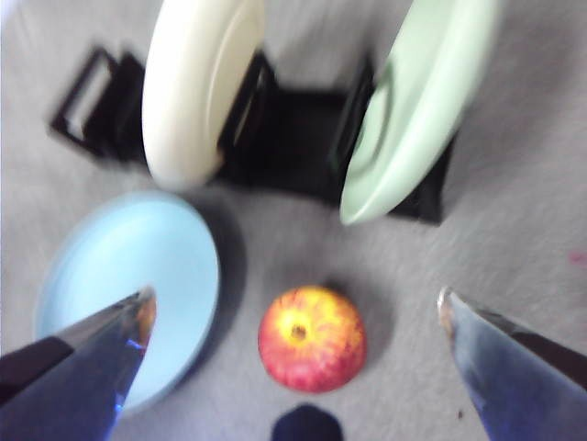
Q: What is the apple at x=313, y=340's position relative to the fingertips, in the tool frame? Roughly is fine.
A: right 1cm, down 9cm and forward 10cm
Q: Measure the sideways offset of the blue plate at x=145, y=239 from the jaws. Roughly is fine.
A: left 16cm
Q: Range to the blue plate at x=145, y=239? Roughly is fine.
A: 42cm
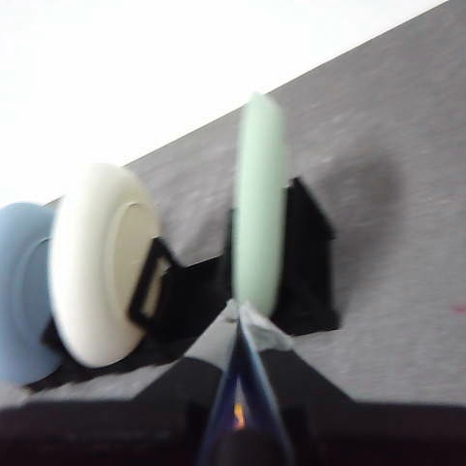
Q: Measure the sideways offset of the blue plate at x=4, y=298 from the jaws. Roughly is fine.
A: left 22cm
Q: Range to the blue plate at x=4, y=298? Roughly is fine.
A: 42cm
